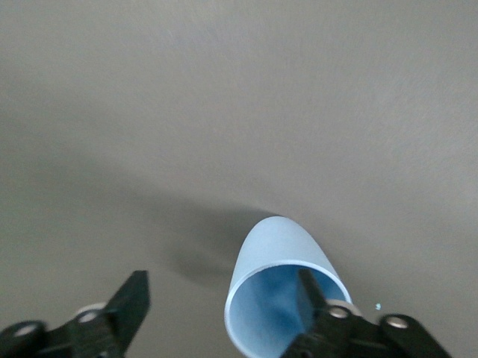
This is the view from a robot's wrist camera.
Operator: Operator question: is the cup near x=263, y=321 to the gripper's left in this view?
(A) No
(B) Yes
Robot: (A) No
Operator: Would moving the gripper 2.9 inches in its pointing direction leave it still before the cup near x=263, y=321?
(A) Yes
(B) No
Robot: (B) No
